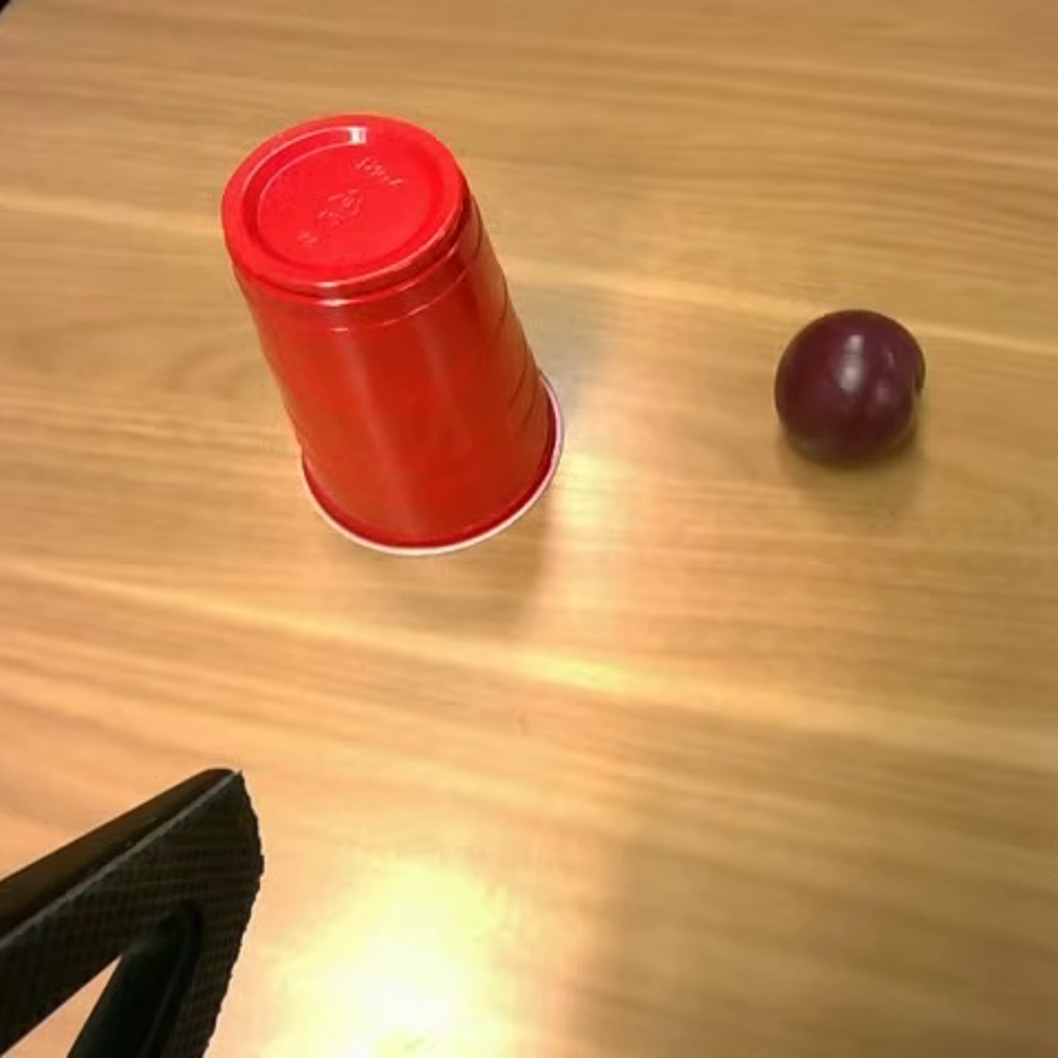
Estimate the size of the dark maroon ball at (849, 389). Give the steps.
Physical span ~ 5.2 cm
Edges: (849, 309), (849, 463)
Span in pixels = 463 - 309 = 154 px
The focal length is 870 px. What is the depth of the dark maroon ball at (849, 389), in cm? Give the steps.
Depth = focal length * physical span / span in pixels = 870 * 5.2 / 154 = 29.4 cm
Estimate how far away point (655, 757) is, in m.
0.27
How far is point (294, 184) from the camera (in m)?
0.22
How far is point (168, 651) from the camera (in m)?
0.28
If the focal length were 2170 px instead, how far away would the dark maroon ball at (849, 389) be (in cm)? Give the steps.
Depth = focal length * physical span / span in pixels = 2170 * 5.2 / 154 = 73.3 cm
